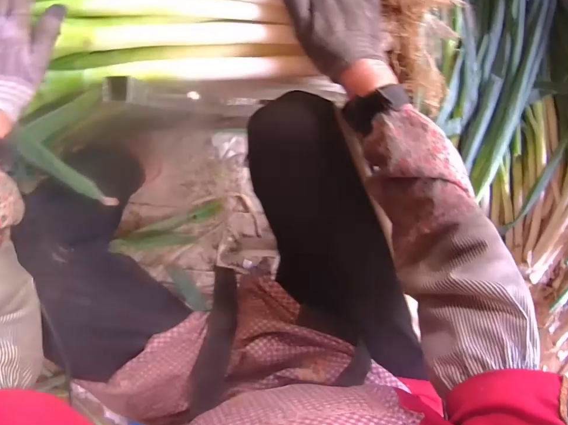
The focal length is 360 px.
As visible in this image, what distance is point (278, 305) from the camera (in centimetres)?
41.8

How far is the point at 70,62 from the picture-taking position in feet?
1.043

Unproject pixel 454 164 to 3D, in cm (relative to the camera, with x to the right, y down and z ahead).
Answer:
(15.9, -3.8, 30.2)

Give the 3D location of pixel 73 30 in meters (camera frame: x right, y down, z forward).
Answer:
(-0.198, -0.180, 0.275)

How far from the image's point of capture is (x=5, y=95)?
236mm

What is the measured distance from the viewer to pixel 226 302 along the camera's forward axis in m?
0.432

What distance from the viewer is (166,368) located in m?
0.349

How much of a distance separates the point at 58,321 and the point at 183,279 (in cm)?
49.6

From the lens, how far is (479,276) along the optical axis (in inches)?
10.38

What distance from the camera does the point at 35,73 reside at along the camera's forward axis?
0.829 ft

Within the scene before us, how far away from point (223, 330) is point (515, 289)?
31.5 centimetres

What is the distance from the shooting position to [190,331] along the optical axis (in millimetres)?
378

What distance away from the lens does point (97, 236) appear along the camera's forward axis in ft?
1.333

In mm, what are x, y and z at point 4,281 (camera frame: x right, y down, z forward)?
(-221, 64, 225)
